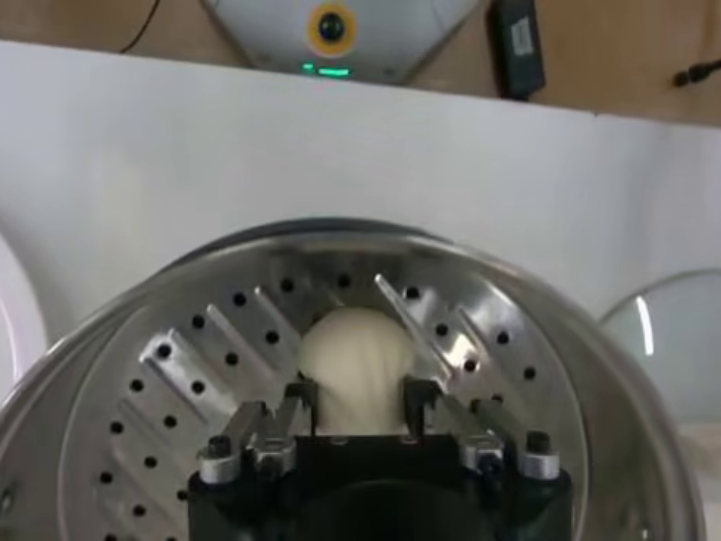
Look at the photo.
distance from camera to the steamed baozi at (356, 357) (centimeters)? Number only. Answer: 22.7
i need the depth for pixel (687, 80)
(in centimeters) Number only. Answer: 119.2
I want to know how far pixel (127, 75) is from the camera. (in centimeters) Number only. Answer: 35.0
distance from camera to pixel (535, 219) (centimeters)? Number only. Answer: 40.2
